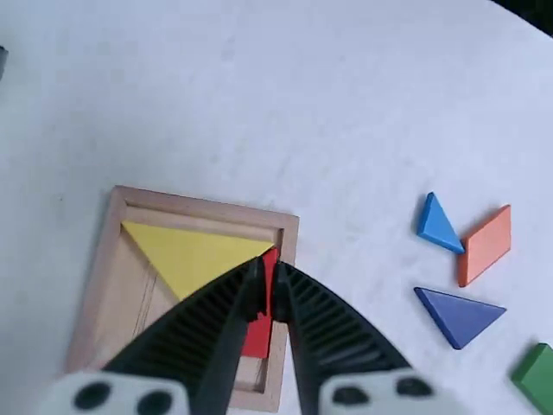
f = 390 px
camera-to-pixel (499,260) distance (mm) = 322
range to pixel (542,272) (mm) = 324
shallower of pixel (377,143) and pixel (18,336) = pixel (18,336)
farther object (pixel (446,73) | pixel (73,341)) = pixel (446,73)
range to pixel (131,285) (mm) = 270
